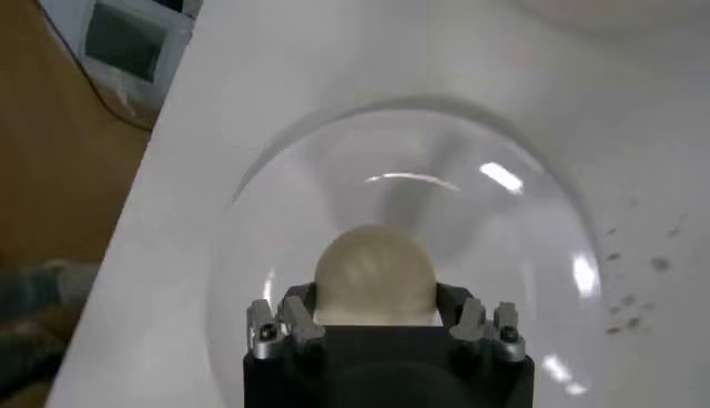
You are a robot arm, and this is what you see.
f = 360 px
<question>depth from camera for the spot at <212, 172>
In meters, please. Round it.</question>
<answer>It's about 0.31 meters away.</answer>
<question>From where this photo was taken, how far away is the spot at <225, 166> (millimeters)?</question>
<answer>Roughly 309 millimeters from the viewpoint.</answer>
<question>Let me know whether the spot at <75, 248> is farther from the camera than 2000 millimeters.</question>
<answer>No.</answer>
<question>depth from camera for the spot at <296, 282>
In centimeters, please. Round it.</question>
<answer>I'd say 31 centimeters.</answer>
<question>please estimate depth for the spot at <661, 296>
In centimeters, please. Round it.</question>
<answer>Close to 31 centimeters.</answer>
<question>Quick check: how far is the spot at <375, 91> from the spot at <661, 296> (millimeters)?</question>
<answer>It comes to 307 millimeters.</answer>
